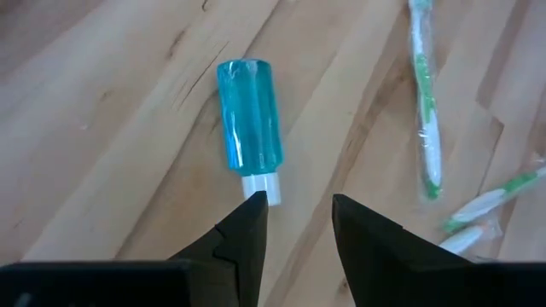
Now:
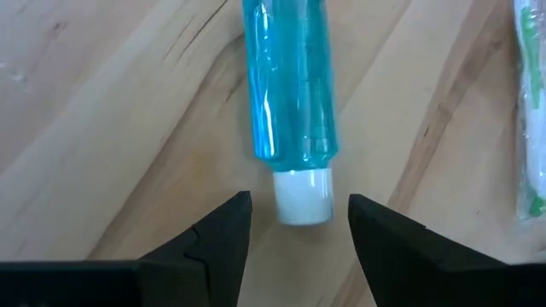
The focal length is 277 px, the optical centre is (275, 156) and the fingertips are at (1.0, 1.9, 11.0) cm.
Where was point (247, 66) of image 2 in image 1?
[222, 112]
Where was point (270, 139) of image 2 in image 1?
[238, 156]
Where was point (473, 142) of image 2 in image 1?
[386, 149]
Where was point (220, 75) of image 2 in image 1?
[205, 117]
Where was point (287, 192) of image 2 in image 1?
[251, 188]
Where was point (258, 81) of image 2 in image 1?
[228, 122]
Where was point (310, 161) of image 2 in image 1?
[264, 169]
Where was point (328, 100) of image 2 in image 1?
[275, 129]
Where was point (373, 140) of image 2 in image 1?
[310, 152]
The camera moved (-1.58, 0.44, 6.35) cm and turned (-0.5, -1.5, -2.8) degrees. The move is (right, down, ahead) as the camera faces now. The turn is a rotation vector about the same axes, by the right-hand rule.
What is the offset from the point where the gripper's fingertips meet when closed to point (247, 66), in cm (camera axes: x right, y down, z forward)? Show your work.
Same point in image 1: (222, 112)
Lens distortion: small
Without the rotation = (222, 112) rotated by (0.5, 1.5, 2.8) degrees = (232, 107)
Disparity in y = 107 - 66 = 41 px
Pixels from centre = 107 - 156 = -49 px
Depth = (focal length * move down - pixels from centre * move ahead) / disparity = (277 * 0.44 - (-49) * 6.35) / 41 = (121.88 - (-311.15)) / 41 = 433.03 / 41 = 10.6 cm
Right of the camera = (x - centre x) * depth / focal length = (247 - 275) * 10.6 / 277 = -1.1 cm
Down from the camera = (y - centre y) * depth / focal length = (66 - 156) * 10.6 / 277 = -3.4 cm
From the fingertips = (right, down, depth) - fingertips = (-1.1, -3.4, 10.6) - (1.0, 1.9, 11.0) = (-2.1, -5.3, -0.4) cm
Between the fingers? no
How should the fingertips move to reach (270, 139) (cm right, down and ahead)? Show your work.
Same point in image 1: (238, 156)
Lens distortion: small
Without the rotation = (238, 156) rotated by (0.5, 1.5, 2.8) degrees = (245, 152)
Disparity in x = 245 - 270 = -25 px
Pixels from centre = 245 - 275 = -30 px
Depth = (focal length * move right - pixels from centre * move ahead) / disparity = (277 * (-1.58) - (-30) * 6.35) / (-25) = (-437.66 - (-190.5)) / (-25) = -247.16 / (-25) = 9.9 cm
Right of the camera = (x - centre x) * depth / focal length = (270 - 275) * 9.9 / 277 = -0.2 cm
Down from the camera = (y - centre y) * depth / focal length = (139 - 156) * 9.9 / 277 = -0.6 cm
From the fingertips = (right, down, depth) - fingertips = (-0.2, -0.6, 9.9) - (1.0, 1.9, 11.0) = (-1.2, -2.5, -1.1) cm
Between the fingers? no
